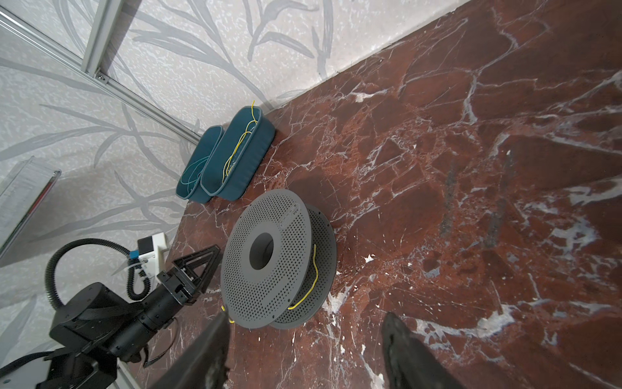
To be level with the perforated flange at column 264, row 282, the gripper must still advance 16.6 centimeters.
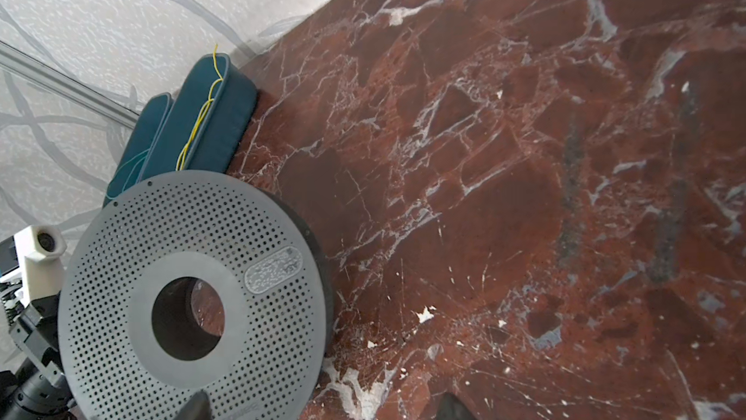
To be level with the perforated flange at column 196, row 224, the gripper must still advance 14.6 centimeters.
